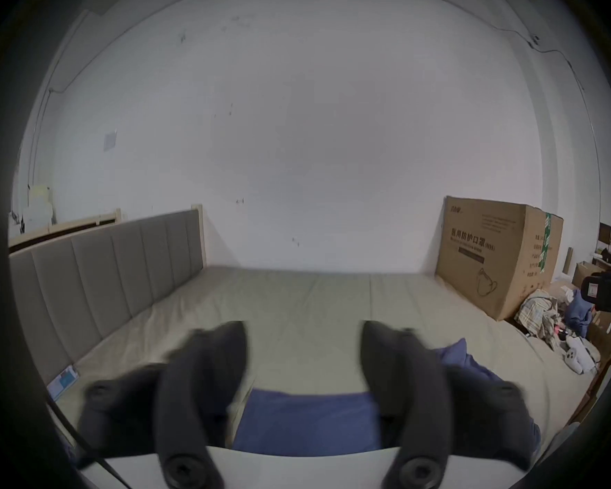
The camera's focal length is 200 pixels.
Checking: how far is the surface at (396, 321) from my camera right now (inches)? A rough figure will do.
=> roughly 27 inches
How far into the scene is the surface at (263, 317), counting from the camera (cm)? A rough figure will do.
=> roughly 72 centimetres
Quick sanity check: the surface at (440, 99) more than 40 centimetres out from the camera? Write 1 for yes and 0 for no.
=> 1
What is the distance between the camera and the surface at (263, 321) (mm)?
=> roughly 697 millimetres
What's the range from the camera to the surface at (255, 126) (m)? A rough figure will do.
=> roughly 0.89 metres
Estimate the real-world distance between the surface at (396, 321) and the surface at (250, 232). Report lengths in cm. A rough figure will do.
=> roughly 83 centimetres
